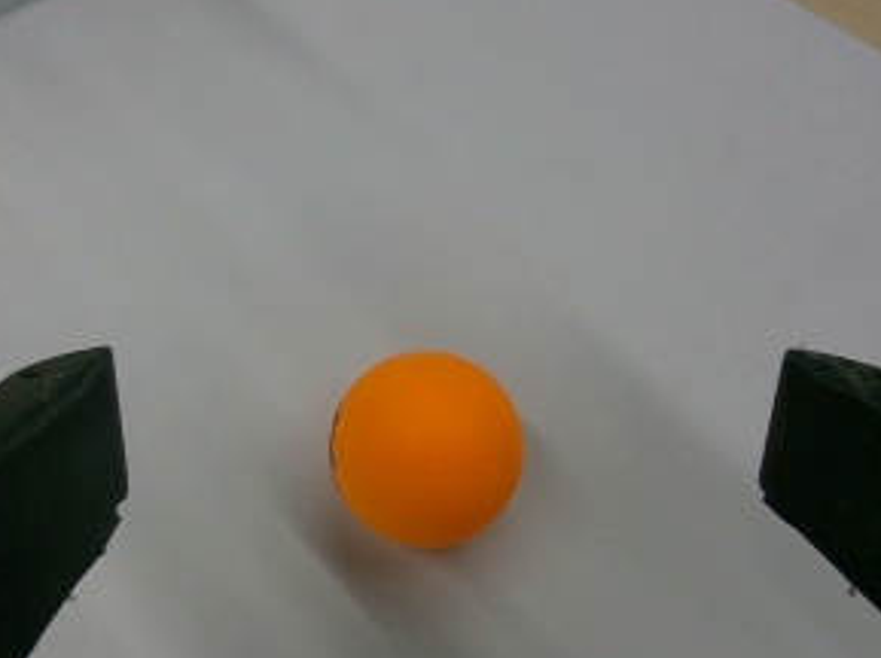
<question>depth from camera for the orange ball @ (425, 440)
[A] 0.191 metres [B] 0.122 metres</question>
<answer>B</answer>
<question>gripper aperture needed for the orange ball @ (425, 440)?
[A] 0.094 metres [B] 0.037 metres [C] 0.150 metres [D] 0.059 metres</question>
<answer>B</answer>
